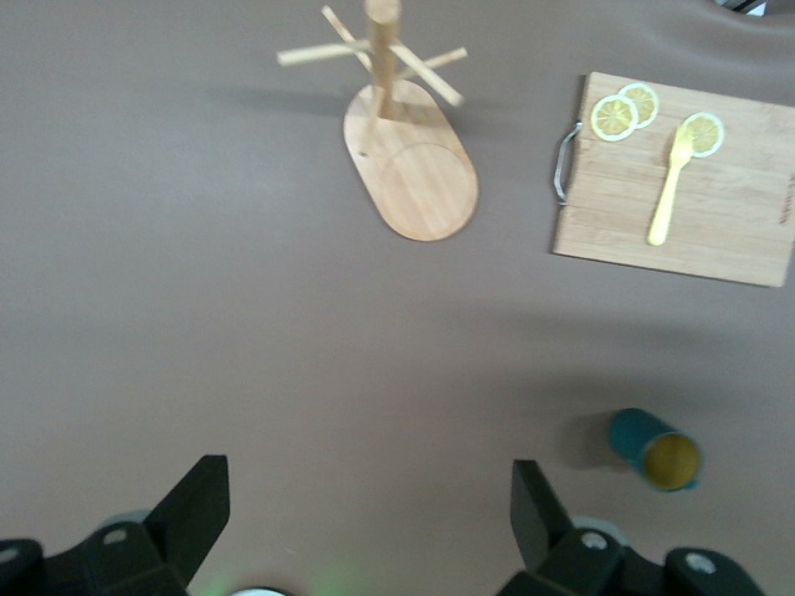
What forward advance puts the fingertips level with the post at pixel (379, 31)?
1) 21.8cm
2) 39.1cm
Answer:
1
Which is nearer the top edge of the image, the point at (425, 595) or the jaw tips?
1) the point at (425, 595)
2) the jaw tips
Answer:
2
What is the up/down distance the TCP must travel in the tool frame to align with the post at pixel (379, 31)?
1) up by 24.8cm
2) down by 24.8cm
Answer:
1
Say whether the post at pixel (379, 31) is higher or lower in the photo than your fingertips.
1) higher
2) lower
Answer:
1
